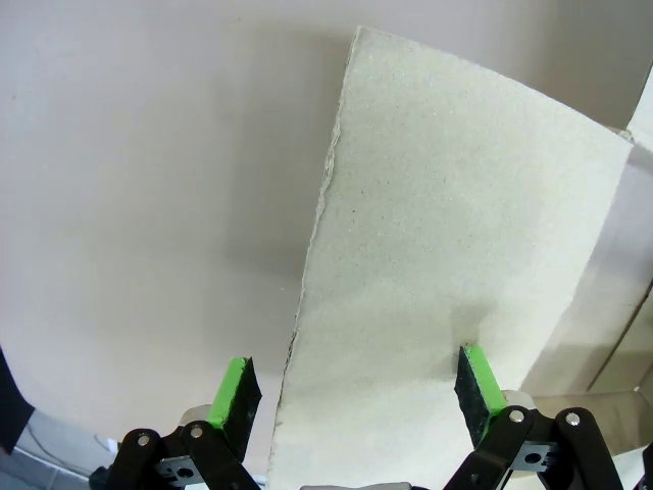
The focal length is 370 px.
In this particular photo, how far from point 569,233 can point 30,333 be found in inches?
16.96

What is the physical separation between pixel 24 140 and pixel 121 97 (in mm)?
96

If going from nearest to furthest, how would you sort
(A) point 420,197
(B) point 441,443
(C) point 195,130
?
(A) point 420,197 → (B) point 441,443 → (C) point 195,130

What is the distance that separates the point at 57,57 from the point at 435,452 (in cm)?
33.3

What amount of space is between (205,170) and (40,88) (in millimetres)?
145

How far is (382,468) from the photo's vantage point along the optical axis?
16.7cm

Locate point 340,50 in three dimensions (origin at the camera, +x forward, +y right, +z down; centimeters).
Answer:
(19.0, 0.8, -11.4)

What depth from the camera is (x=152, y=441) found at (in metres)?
0.087

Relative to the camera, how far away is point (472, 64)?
9.0 centimetres

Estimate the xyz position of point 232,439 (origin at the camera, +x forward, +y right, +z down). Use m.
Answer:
(0.105, -0.030, 0.060)

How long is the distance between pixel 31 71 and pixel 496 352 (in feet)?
1.077

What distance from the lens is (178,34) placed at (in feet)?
0.594

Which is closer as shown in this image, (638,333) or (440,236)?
(440,236)

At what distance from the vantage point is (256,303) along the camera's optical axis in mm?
264

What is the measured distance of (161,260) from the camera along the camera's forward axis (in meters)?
0.247

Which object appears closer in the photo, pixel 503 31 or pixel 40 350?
pixel 503 31

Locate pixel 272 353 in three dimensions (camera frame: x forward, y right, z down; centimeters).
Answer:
(28.6, -4.3, 8.2)

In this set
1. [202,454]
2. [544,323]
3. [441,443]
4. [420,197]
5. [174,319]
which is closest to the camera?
[202,454]

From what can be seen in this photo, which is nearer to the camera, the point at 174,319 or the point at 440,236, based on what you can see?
the point at 440,236

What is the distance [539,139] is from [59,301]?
1.151 feet

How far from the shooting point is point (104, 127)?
203mm

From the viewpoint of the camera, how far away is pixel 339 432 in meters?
0.150

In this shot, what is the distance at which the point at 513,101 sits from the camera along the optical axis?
0.308 ft
